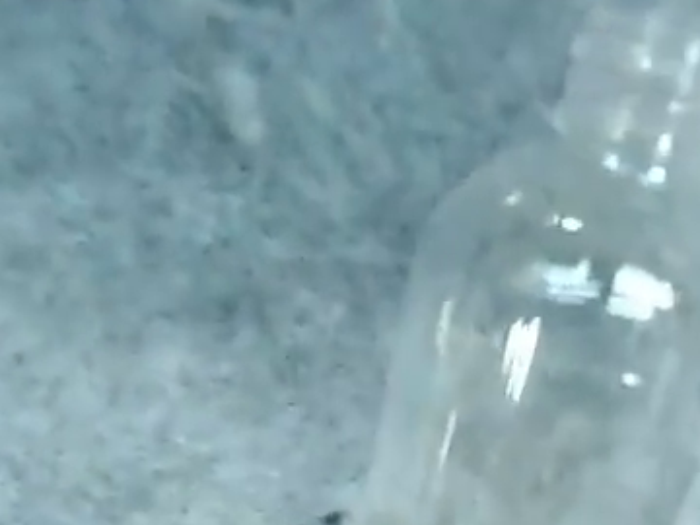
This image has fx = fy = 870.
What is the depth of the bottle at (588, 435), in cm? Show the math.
Physical size ≈ 4.9 cm
Edges: (389, 386), (698, 463)
Size in pixels = √((698 − 389)² + (463 − 386)²) = 318 px
Distance = focal length × physical size ÷ size in pixels = 870 × 4.9 ÷ 318 = 13.4 cm
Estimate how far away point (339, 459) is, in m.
0.142
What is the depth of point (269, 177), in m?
0.123
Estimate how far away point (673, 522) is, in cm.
14.1
